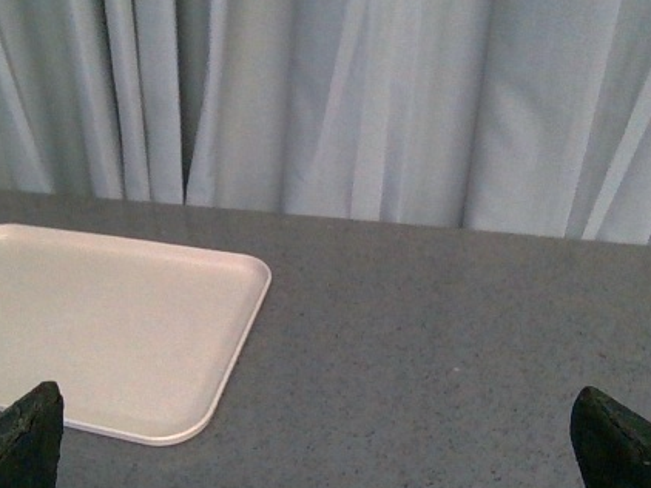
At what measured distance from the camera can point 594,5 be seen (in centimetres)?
50.1

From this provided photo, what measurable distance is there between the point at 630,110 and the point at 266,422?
1.335 feet

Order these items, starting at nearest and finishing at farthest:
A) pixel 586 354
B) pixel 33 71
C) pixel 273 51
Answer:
pixel 586 354 → pixel 273 51 → pixel 33 71

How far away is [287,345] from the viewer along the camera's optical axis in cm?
48.6

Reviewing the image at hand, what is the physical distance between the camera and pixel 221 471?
0.374m

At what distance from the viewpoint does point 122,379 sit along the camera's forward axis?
0.441m

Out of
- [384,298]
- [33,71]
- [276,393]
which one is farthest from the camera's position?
[33,71]

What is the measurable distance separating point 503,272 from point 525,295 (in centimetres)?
3.9

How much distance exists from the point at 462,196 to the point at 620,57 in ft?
0.636

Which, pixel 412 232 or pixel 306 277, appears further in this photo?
pixel 412 232

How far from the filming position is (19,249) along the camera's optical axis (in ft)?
1.941

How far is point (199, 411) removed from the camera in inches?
16.39

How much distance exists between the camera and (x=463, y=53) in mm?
587

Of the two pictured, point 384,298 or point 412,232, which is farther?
point 412,232

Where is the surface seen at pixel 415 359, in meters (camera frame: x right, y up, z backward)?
(0.069, -0.089, -0.479)

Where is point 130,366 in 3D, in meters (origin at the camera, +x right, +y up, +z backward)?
(-0.148, -0.093, -0.453)

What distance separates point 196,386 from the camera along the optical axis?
1.437 feet

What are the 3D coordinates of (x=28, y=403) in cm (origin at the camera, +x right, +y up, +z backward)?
(-4.3, -2.3, -8.5)

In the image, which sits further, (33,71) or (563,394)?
(33,71)

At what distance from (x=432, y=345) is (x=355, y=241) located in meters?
0.172

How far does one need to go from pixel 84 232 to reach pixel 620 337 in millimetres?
502

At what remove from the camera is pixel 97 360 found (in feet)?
1.498

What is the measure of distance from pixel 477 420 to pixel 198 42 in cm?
42.1
